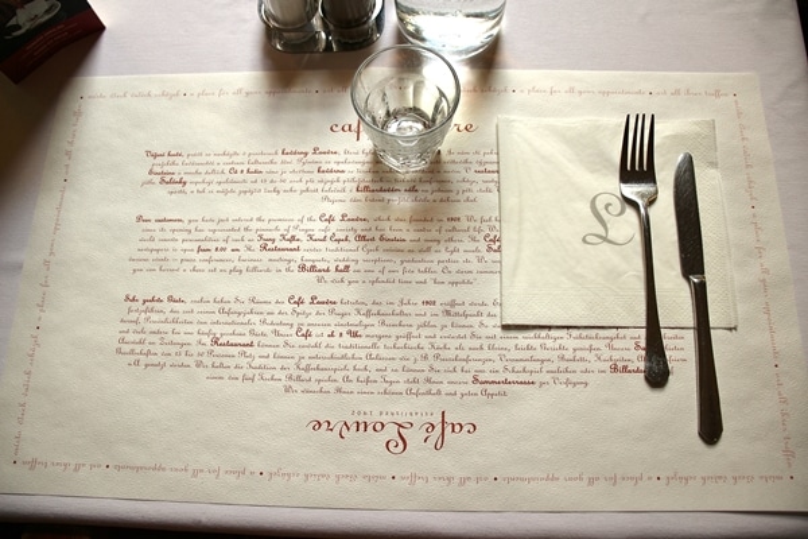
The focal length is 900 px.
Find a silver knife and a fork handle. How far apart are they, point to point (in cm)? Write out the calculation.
Silver knife: at (698, 294), depth ≈ 50.1 cm
Fork handle: at (652, 314), depth ≈ 50.0 cm
Difference in the image plane ≈ 2.8 cm
Depth difference = 50.1 - 50.0 = 0.1 cm
Total distance = √(difference in the image plane² + depth difference²) = √(2.8² + 0.1²) = 2.8 cm
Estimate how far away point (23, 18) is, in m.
0.537
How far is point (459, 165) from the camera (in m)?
0.537
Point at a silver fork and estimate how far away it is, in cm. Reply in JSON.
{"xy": [644, 198], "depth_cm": 51.8}
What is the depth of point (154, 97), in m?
0.564
